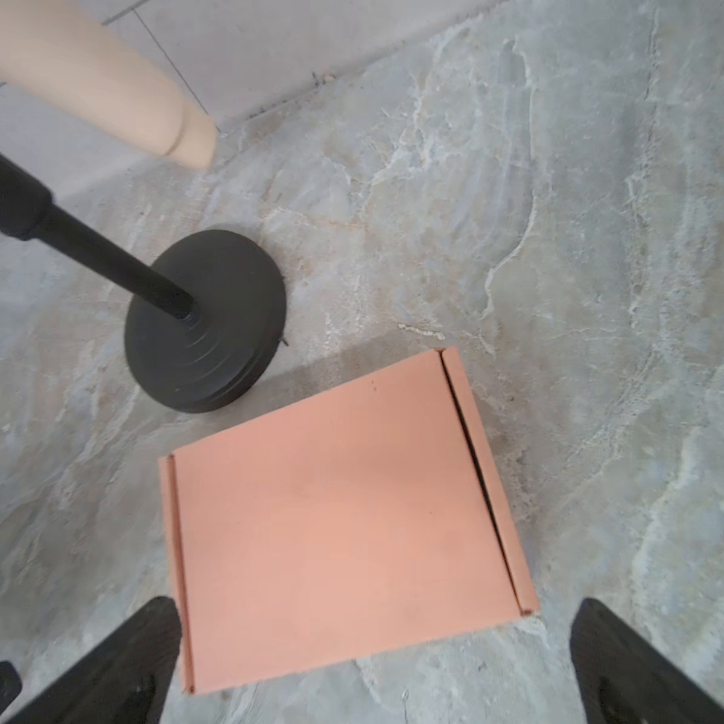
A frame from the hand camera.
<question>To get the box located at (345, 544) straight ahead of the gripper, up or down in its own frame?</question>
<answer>down</answer>
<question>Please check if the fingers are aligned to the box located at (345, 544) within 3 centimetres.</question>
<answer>No.</answer>
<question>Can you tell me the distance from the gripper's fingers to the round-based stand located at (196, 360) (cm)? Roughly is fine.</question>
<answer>20</answer>
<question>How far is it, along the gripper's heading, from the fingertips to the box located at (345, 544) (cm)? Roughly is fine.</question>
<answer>7</answer>
